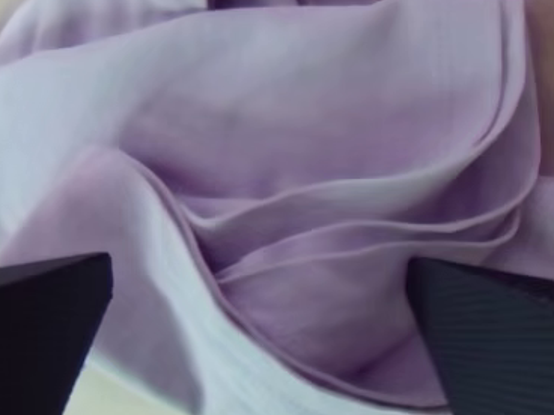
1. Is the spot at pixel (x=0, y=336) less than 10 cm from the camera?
yes
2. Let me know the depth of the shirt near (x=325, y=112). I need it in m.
~0.120 m
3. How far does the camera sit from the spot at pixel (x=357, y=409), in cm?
~12.2 cm
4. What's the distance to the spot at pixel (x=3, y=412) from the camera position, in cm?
~7.2 cm
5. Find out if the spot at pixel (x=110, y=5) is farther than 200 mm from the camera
no
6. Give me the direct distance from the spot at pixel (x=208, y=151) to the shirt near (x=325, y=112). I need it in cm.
~3.6 cm
